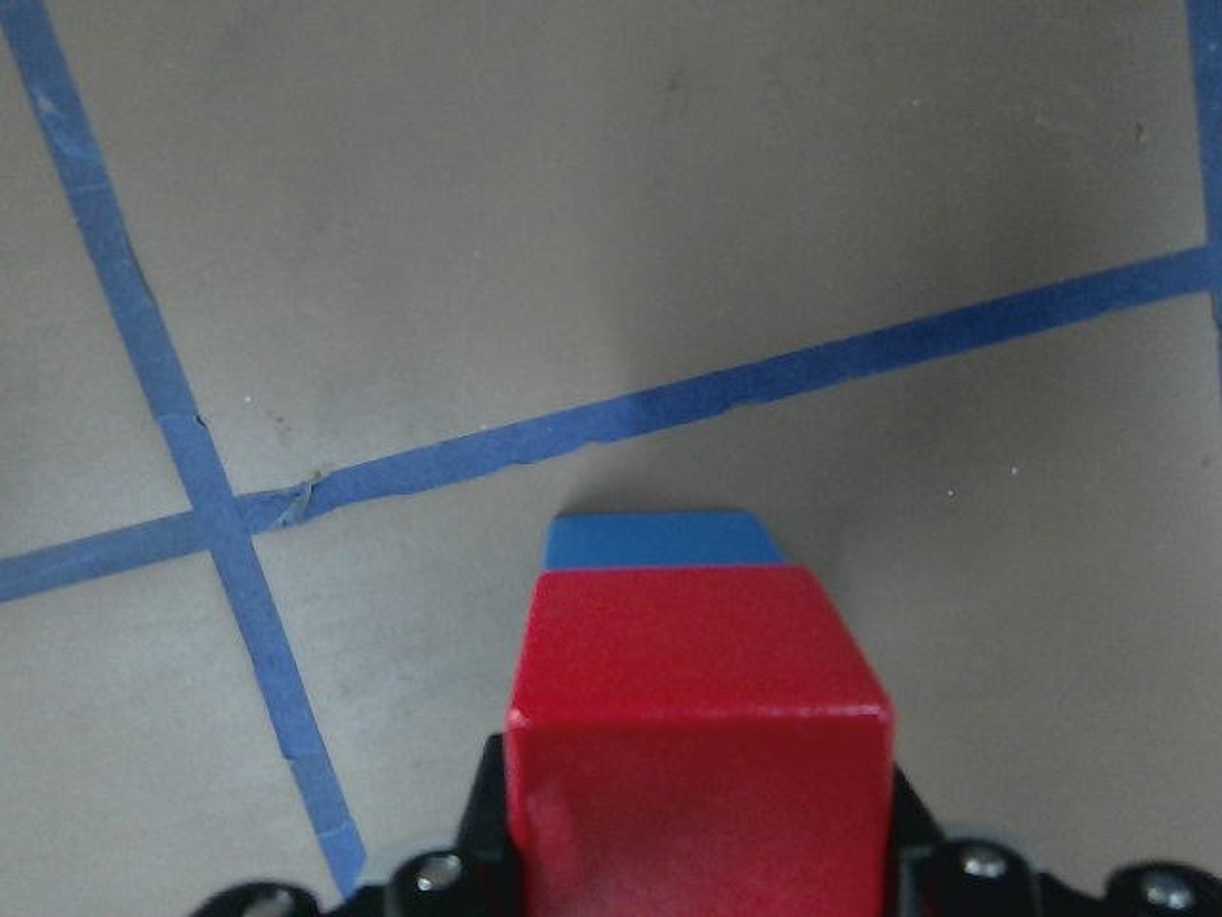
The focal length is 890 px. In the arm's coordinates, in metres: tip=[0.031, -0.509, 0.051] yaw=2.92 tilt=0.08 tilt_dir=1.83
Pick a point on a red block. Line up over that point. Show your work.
Red block: pixel (697, 744)
Where the gripper would land: (654, 649)
Gap right in the image ≈ -0.001 m
Gap up in the image ≈ 0.028 m, ignoring height (the point only appears below the landing spot because of the viewpoint)
Image right, in the arm's axes = (cos(yaw), sin(yaw)) = (cos(2.92), sin(2.92)) = (-0.976, 0.220)
Image up, in the arm's axes = (-sin(yaw), cos(yaw)) = (-0.220, -0.976)
Move = gap right · image right + gap up · image up = -0.001 · (-0.976, 0.220) + 0.028 · (-0.220, -0.976) = (-0.005, -0.028) m
Goal = tip + move = (0.031, -0.509) + (-0.005, -0.028) = (0.026, -0.537) m
Length of the move = √((-0.005)² + (-0.028)²) = 0.028 m
Lined up already (within 0.02 m)? 0.028 ≥ 0.02, so no
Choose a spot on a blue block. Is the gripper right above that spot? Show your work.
Blue block: pixel (659, 539)
Where the gripper would land: (654, 649)
Gap right in the image ≈ 0.001 m
Gap up in the image ≈ 0.033 m
Image right, in the arm's axes = (cos(yaw), sin(yaw)) = (cos(2.92), sin(2.92)) = (-0.976, 0.220)
Image up, in the arm's axes = (-sin(yaw), cos(yaw)) = (-0.220, -0.976)
Move = gap right · image right + gap up · image up = 0.001 · (-0.976, 0.220) + 0.033 · (-0.220, -0.976) = (-0.008, -0.032) m
Goal = tip + move = (0.031, -0.509) + (-0.008, -0.032) = (0.023, -0.541) m
Length of the move = √((-0.008)² + (-0.032)²) = 0.033 m
Lined up (within 0.02 m)? 0.033 ≥ 0.02, so no
